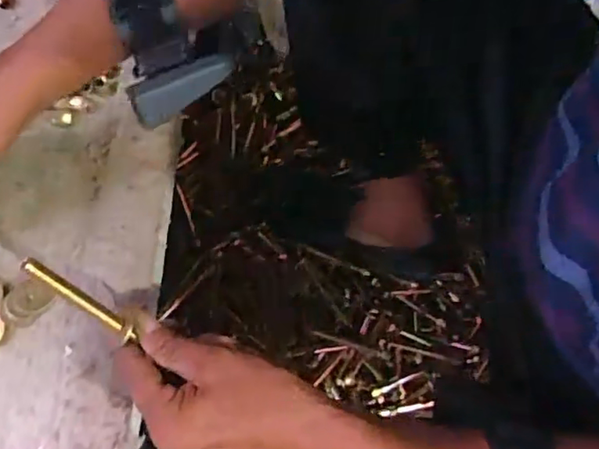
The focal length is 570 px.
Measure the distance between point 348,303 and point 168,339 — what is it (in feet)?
1.435

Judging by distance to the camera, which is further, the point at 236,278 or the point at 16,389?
the point at 236,278

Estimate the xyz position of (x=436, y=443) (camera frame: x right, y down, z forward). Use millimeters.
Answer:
(77, 124, 329)

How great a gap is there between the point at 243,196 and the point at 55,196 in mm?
418

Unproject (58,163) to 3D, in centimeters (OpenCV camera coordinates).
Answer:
(-18.2, -4.6, 42.2)

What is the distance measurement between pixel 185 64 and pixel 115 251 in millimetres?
140

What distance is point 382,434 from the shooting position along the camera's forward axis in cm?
32.0

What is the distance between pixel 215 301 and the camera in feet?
2.375

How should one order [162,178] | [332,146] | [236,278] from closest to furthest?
1. [162,178]
2. [236,278]
3. [332,146]

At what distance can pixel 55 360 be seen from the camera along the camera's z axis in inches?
14.78

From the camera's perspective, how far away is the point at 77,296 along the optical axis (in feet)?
1.050

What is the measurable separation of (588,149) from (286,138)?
1.660 ft

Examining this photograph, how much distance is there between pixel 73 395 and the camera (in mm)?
367

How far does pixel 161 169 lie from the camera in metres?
0.423

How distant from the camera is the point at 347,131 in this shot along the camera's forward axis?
0.848 meters

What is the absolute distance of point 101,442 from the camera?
1.188 ft

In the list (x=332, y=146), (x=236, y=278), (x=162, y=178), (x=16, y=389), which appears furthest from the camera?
(x=332, y=146)

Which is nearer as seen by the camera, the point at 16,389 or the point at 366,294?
the point at 16,389

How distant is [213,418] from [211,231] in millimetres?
491

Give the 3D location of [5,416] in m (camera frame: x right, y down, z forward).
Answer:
(-0.192, 0.125, 0.366)

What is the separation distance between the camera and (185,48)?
339 millimetres

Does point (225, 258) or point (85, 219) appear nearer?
point (85, 219)

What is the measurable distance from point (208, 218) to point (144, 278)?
40.0 cm
